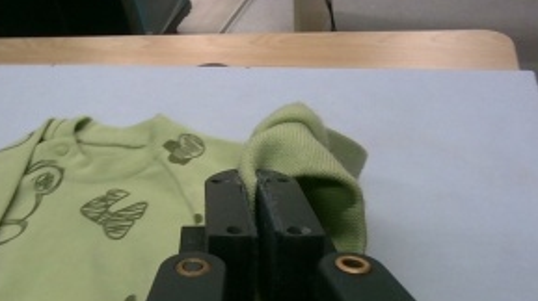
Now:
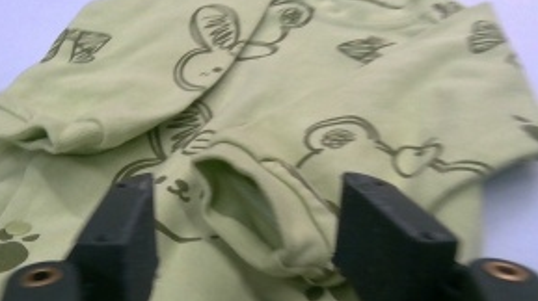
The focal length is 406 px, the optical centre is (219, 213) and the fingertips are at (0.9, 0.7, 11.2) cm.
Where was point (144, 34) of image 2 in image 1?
out of view
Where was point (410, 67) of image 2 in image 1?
[138, 221]
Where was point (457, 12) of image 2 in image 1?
[187, 144]
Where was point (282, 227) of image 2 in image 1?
out of view
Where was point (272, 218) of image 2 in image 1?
out of view
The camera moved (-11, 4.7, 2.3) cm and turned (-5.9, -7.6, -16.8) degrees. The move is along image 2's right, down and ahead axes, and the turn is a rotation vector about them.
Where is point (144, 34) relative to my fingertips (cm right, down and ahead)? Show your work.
Same point in image 1: out of view, so can't triangulate
Depth by eye ~ 23.1 cm
Right of the camera = (x - centre x) * depth / focal length = (144 - 219) * 23.1 / 406 = -4.3 cm
Down from the camera = (y - centre y) * depth / focal length = (34 - 213) * 23.1 / 406 = -10.2 cm
From the fingertips = (right, down, depth) - fingertips = (-4.3, -10.2, 23.1) - (0.9, 0.7, 11.2) = (-5.2, -10.9, 11.9) cm
Would closing now pinch that exact spot? no
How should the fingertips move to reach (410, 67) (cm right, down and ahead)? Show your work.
Same point in image 1: (138, 221)
Lens distortion: small
Without the rotation = (138, 221) rotated by (5.9, 7.6, 16.8) degrees = (199, 164)
Shift in x = 199 - 410 = -211 px
Pixels from centre = 199 - 219 = -20 px
Depth = (focal length * move right - pixels from centre * move ahead) / shift = (406 * (-11) - (-20) * 2.3) / (-211) = (-4466 - (-46)) / (-211) = -4420 / (-211) = 20.9 cm
Right of the camera = (x - centre x) * depth / focal length = (410 - 219) * 20.9 / 406 = 9.8 cm
Down from the camera = (y - centre y) * depth / focal length = (67 - 213) * 20.9 / 406 = -7.5 cm
From the fingertips = (right, down, depth) - fingertips = (9.8, -7.5, 20.9) - (0.9, 0.7, 11.2) = (8.9, -8.2, 9.7) cm
Would closing now pinch that exact spot? no
